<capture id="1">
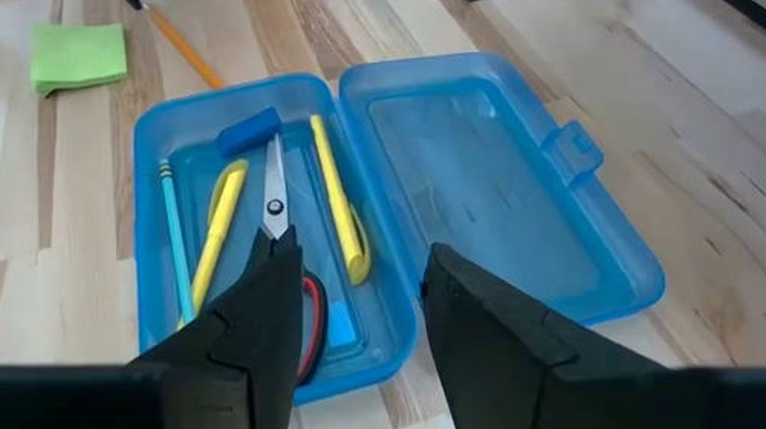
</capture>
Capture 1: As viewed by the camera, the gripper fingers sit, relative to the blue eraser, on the right.
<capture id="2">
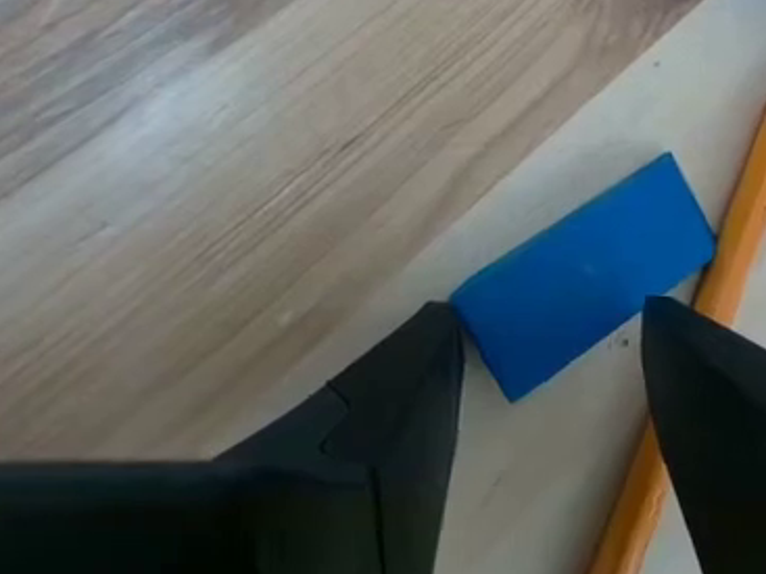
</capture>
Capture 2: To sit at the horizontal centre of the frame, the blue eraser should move left.
